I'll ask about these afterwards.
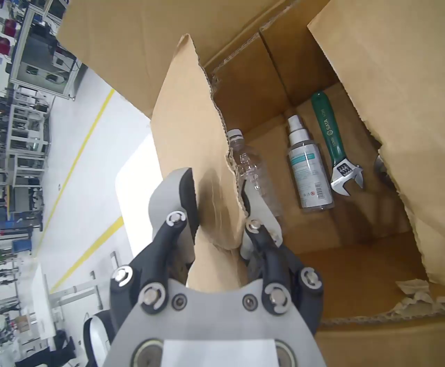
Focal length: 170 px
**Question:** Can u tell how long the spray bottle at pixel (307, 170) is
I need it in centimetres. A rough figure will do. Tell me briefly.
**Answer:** About 14 centimetres.

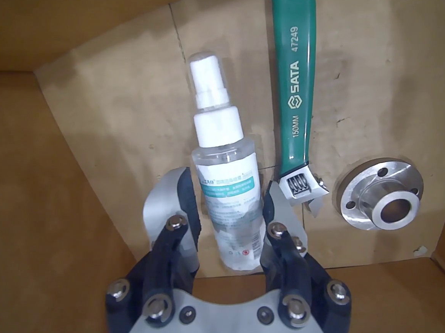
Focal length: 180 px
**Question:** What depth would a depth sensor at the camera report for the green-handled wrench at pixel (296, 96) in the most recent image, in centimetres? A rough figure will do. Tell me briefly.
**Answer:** 10 centimetres or so.

